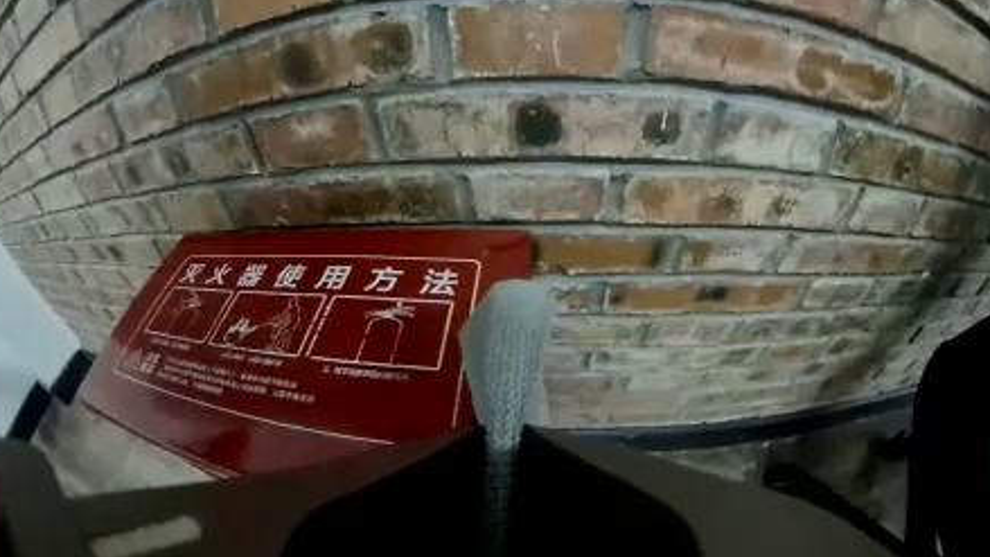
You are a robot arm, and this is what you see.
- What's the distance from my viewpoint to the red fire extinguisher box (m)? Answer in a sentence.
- The depth is 0.182 m.
